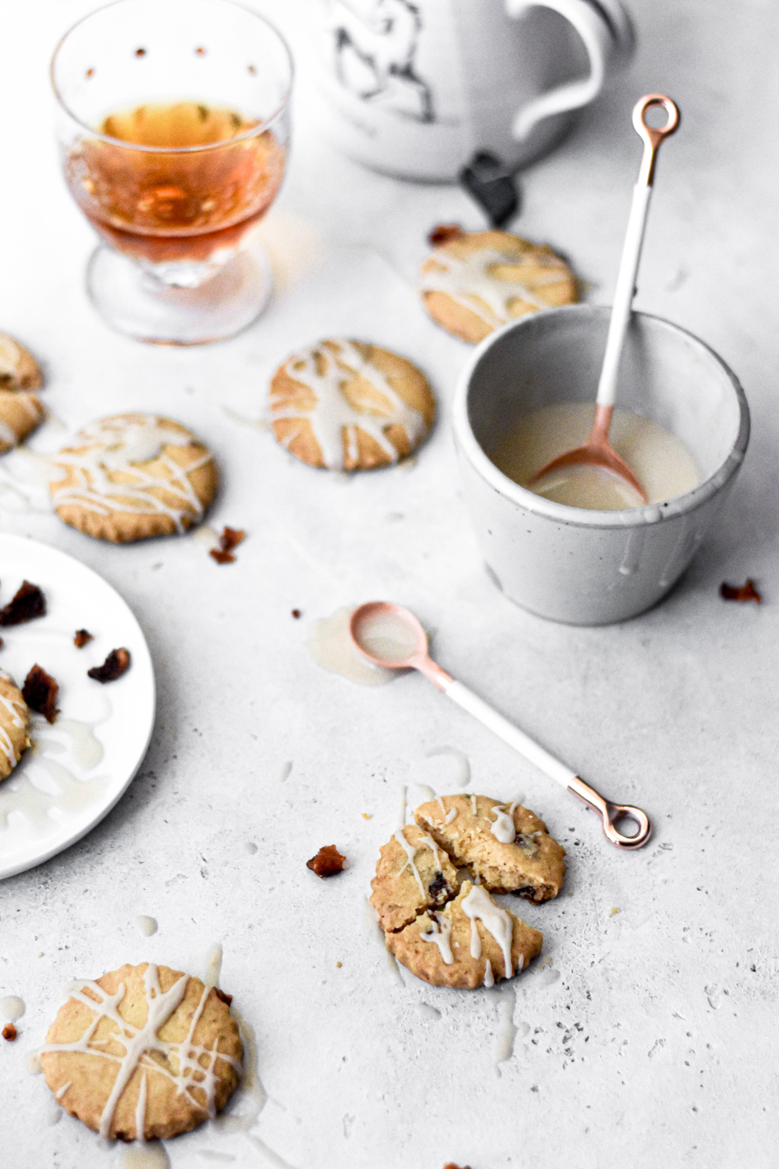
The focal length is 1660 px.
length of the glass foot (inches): 2.4
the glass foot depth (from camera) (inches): 22.3
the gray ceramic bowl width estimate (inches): 3.2
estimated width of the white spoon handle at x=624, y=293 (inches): 0.2
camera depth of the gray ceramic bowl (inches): 17.6
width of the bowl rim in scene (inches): 3.1
